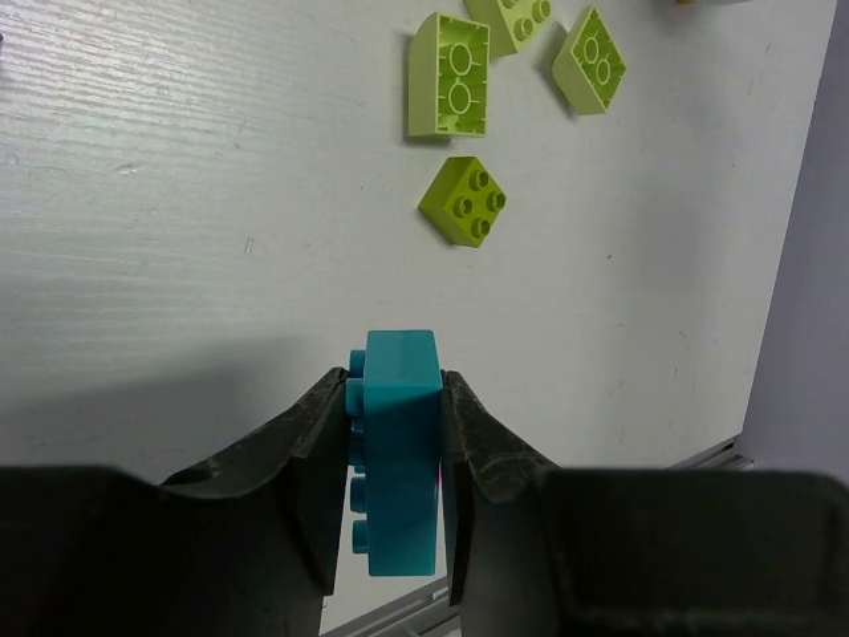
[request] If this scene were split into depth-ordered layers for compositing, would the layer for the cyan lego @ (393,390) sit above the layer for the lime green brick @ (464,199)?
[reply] yes
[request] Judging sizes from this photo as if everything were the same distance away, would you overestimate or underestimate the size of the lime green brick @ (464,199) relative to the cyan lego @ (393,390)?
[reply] underestimate
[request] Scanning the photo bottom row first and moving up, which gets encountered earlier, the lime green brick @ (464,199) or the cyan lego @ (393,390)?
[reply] the cyan lego
